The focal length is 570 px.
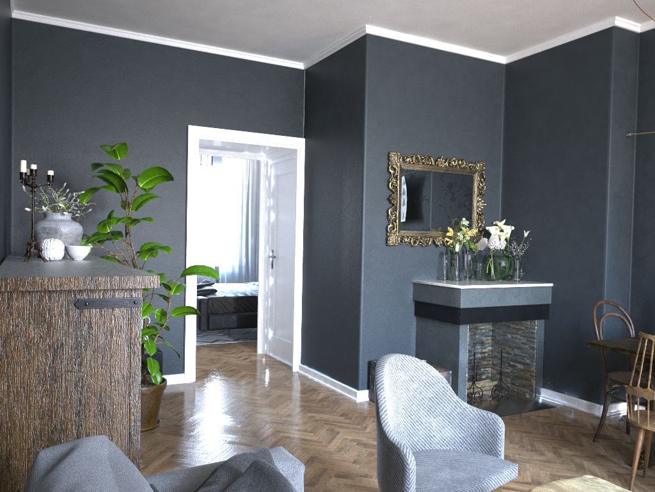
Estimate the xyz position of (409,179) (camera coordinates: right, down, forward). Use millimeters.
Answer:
(688, -630, 4745)

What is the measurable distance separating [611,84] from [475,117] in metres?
1.15

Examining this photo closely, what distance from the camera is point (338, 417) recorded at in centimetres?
415

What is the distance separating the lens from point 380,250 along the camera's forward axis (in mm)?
4656

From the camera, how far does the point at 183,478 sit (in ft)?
5.37

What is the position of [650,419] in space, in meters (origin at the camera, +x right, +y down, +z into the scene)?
(1.72, 0.87, 3.02)

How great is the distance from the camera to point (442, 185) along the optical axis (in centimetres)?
491

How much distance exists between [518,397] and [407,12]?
10.5ft

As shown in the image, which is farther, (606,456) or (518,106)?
(518,106)

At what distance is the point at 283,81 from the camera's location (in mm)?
5430

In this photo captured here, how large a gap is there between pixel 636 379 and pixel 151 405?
3150mm

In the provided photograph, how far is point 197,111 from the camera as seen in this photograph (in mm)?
5049

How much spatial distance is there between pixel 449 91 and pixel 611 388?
8.94 feet

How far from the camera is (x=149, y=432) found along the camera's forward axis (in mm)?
3752

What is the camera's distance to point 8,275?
1.65 metres

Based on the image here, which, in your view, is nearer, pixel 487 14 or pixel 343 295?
pixel 487 14

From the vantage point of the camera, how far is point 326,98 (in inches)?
202

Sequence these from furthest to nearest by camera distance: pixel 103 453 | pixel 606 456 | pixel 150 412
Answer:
pixel 150 412 > pixel 606 456 > pixel 103 453

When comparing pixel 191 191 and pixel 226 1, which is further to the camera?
pixel 191 191

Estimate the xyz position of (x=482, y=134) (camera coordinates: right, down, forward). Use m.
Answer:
(1.40, -1.09, 5.14)

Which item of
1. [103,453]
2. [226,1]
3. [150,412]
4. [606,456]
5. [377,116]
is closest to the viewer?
[103,453]

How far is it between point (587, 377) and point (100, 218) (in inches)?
162

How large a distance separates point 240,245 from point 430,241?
225 inches
